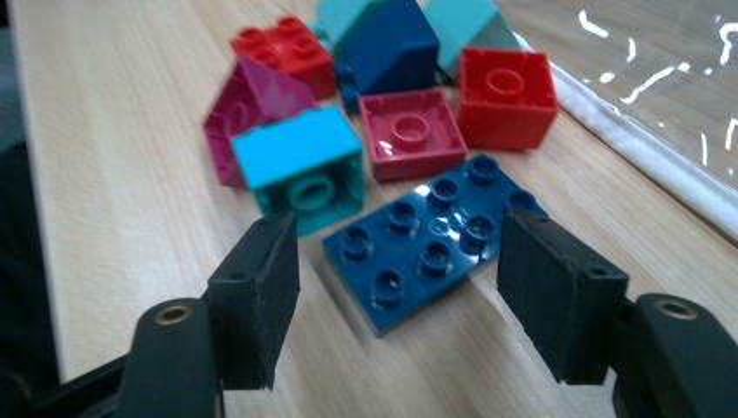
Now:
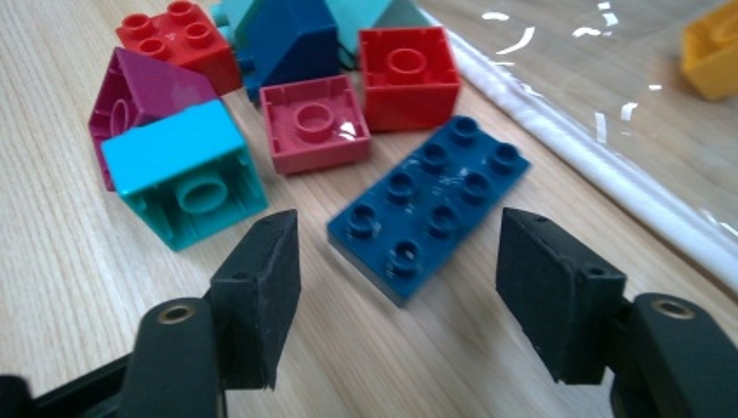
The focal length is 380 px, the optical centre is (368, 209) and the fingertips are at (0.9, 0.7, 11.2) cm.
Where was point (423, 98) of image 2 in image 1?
[519, 118]
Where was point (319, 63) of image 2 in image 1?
[415, 77]
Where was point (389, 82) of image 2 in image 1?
[485, 100]
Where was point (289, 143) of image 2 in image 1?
[386, 151]
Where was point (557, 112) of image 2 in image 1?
[651, 134]
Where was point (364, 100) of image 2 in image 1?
[459, 114]
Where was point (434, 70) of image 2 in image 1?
[532, 93]
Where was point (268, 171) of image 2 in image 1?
[367, 176]
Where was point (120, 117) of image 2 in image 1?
[236, 119]
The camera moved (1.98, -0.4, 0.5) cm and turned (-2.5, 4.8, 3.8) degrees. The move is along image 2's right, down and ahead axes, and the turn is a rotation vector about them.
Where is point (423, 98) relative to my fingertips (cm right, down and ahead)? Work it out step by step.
In image 1: (519, 118)
Lens distortion: small
Corrected for the turn = (519, 118) rotated by (2.5, -4.8, -3.8) degrees = (478, 94)
Disparity in x = 478 − 423 = 55 px
Pixels from centre = 478 − 368 = 110 px
Depth = (focal length × move right − pixels from centre × move ahead) ÷ disparity = (380 × 1.98 − 110 × 0.5) ÷ 55 = (752.4 − 55) ÷ 55 = 697.4 ÷ 55 = 12.7 cm
Right of the camera = (x − centre x) × depth ÷ focal length = (423 − 368) × 12.7 ÷ 380 = 1.8 cm
Down from the camera = (y − centre y) × depth ÷ focal length = (98 − 209) × 12.7 ÷ 380 = -3.7 cm
From the fingertips = (right, down, depth) − fingertips = (1.8, -3.7, 12.7) − (0.9, 0.7, 11.2) = (0.9, -4.4, 1.5) cm
If I closed now, would that point be between the fingertips? no
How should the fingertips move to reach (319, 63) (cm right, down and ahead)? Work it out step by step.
In image 1: (415, 77)
Lens distortion: small
Corrected for the turn = (415, 77) rotated by (2.5, -4.8, -3.8) degrees = (374, 57)
Disparity in x = 374 − 319 = 55 px
Pixels from centre = 374 − 368 = 6 px
Depth = (focal length × move right − pixels from centre × move ahead) ÷ disparity = (380 × 1.98 − 6 × 0.5) ÷ 55 = (752.4 − 3) ÷ 55 = 749.4 ÷ 55 = 13.6 cm
Right of the camera = (x − centre x) × depth ÷ focal length = (319 − 368) × 13.6 ÷ 380 = -1.8 cm
Down from the camera = (y − centre y) × depth ÷ focal length = (63 − 209) × 13.6 ÷ 380 = -5.2 cm
From the fingertips = (right, down, depth) − fingertips = (-1.8, -5.2, 13.6) − (0.9, 0.7, 11.2) = (-2.7, -5.9, 2.4) cm
If I closed now, would that point be between the fingertips? no
